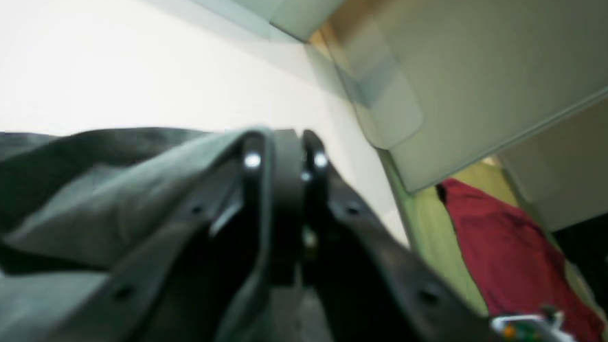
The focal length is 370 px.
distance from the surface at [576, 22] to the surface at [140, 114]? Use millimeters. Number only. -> 626
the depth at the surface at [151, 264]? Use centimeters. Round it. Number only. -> 7
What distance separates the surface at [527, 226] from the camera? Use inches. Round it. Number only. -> 43
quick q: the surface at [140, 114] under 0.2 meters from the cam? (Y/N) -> N
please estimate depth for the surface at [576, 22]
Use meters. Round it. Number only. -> 0.58
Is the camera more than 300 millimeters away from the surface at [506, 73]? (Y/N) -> Y
